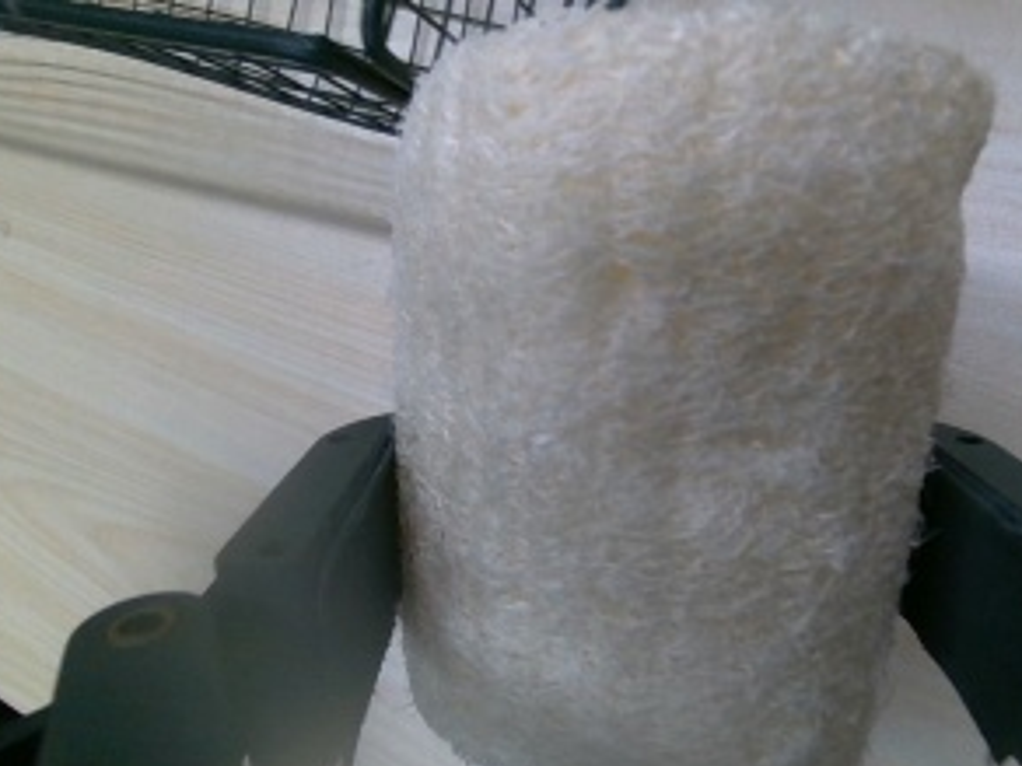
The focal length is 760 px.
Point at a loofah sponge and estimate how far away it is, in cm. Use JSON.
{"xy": [684, 166], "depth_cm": 6.0}
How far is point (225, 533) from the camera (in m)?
0.211
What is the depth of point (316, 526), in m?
0.072
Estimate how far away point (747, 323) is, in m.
0.064
